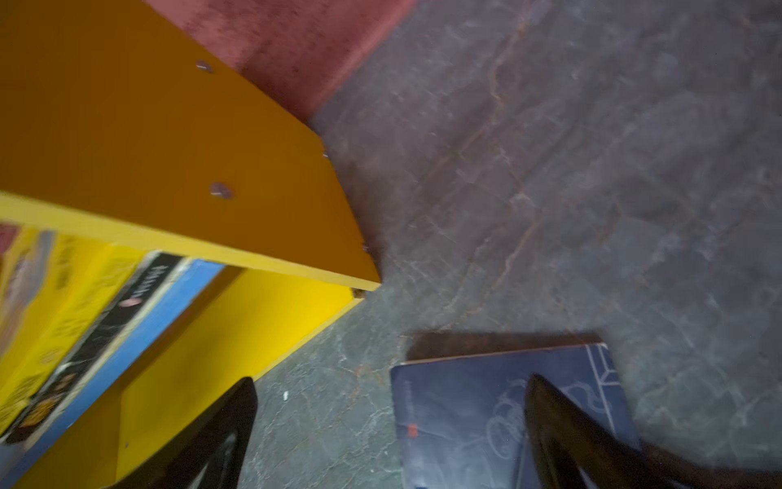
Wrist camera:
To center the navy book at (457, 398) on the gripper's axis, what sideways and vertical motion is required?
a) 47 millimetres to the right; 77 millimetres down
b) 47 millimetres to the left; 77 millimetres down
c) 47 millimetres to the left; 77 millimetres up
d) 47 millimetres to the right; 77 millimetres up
a
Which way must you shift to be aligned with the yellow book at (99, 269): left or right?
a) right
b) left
b
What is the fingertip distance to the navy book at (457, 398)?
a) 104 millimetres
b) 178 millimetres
a
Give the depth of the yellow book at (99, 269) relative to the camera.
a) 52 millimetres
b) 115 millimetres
b
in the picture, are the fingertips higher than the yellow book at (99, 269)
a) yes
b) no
b
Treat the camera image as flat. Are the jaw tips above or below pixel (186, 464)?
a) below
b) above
b
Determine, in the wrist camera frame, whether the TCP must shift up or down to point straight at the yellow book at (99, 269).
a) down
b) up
b
